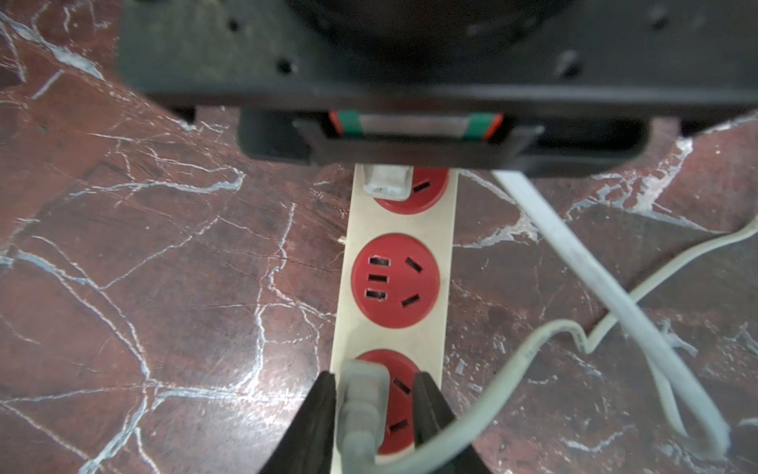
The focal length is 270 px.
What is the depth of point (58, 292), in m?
0.138
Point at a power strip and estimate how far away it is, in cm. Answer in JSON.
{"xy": [361, 336], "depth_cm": 11.3}
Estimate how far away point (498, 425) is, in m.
0.135
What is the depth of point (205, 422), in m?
0.133
